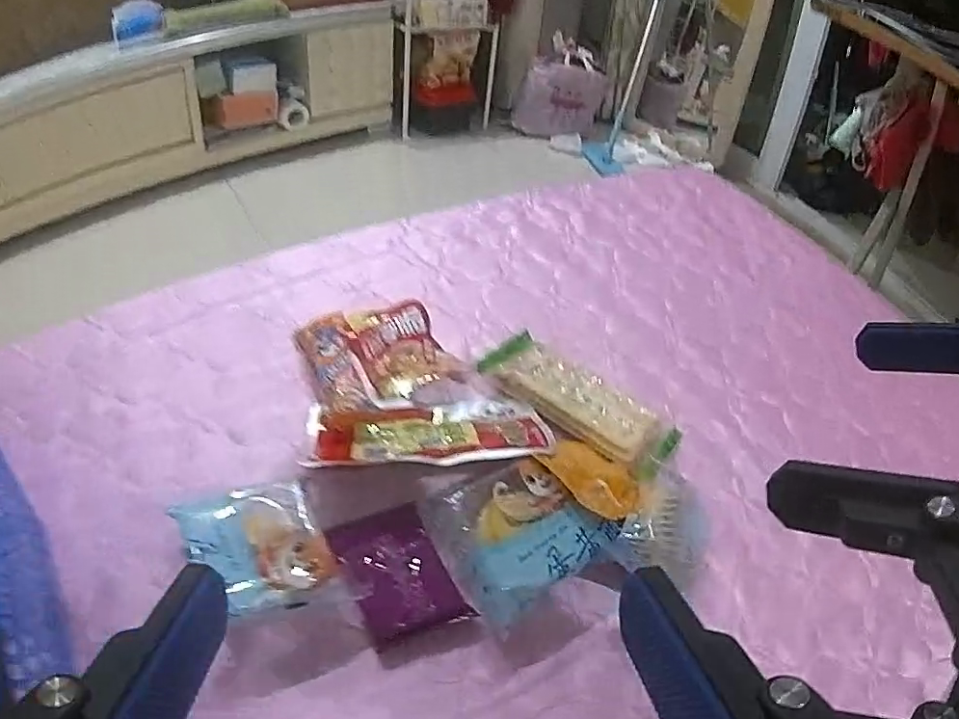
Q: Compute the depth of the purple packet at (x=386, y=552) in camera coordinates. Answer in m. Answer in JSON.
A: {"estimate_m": 0.299}
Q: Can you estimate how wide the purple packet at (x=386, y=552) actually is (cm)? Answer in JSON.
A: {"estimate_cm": 4.5}
